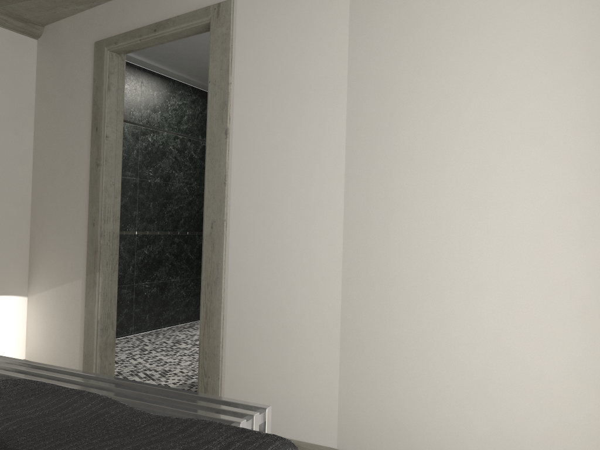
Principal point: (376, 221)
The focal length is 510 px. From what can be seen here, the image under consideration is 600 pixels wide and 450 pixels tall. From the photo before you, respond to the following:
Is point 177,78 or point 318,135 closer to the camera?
point 318,135

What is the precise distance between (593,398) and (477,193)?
0.97 metres

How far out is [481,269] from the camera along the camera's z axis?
90.8 inches

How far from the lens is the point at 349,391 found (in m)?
2.67

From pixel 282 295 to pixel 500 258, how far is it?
125 centimetres

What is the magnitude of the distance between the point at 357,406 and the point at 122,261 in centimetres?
358

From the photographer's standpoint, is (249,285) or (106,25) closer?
(249,285)

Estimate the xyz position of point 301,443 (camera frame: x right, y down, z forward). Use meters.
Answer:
(-0.41, 1.20, 2.76)

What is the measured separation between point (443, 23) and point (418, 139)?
1.85ft

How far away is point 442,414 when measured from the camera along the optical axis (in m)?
2.39

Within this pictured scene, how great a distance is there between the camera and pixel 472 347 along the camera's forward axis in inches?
91.3

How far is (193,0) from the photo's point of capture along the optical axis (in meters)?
3.25

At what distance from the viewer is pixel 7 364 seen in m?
2.15

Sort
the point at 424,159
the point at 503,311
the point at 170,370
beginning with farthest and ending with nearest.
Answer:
the point at 170,370 → the point at 424,159 → the point at 503,311

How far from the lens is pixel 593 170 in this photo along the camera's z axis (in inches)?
81.3

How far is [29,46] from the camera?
428 cm

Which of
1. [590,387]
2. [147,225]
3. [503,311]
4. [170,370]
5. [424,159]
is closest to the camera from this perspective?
[590,387]

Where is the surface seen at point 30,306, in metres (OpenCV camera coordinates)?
(-2.90, 0.71, 4.28)

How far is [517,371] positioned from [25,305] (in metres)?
4.11

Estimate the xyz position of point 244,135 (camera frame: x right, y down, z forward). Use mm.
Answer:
(-774, -503, 2988)

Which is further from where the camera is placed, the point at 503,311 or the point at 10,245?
the point at 10,245

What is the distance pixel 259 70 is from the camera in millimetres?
2957

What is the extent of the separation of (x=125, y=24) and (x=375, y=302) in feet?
9.04
